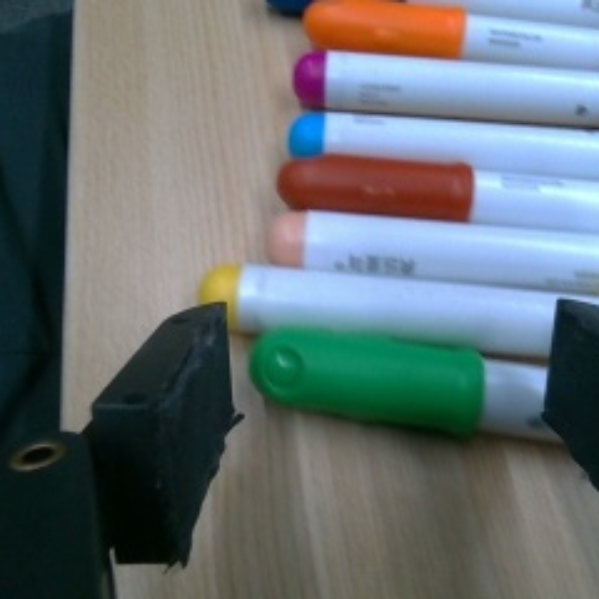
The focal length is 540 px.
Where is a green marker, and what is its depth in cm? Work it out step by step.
Pixel: (365, 378)
Edges: (398, 423), (411, 342)
Size in the image = √((411 - 398)² + (423 - 342)²) = 82 px
Real size ≈ 1.7 cm
Depth = focal length × real size / size in the image = 540 × 1.7 / 82 = 11.2 cm
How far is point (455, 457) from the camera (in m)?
0.116
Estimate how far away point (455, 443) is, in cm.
11.8
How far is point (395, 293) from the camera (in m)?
0.118
